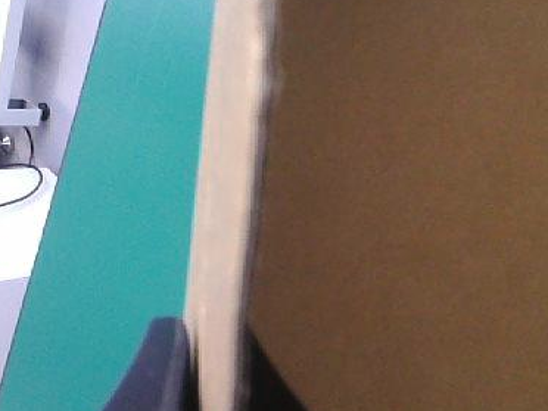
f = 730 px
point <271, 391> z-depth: 0.092 meters
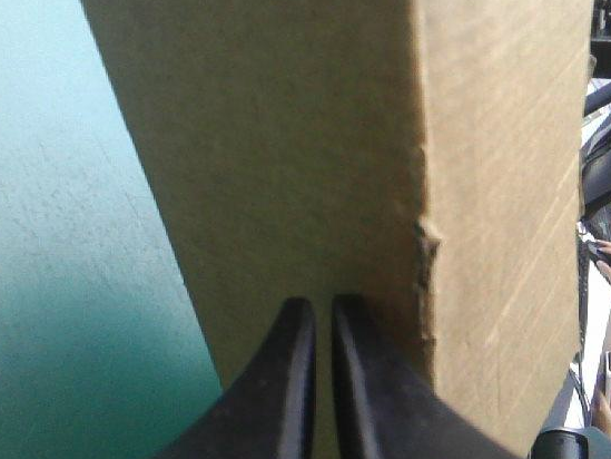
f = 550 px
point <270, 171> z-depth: 0.121 meters
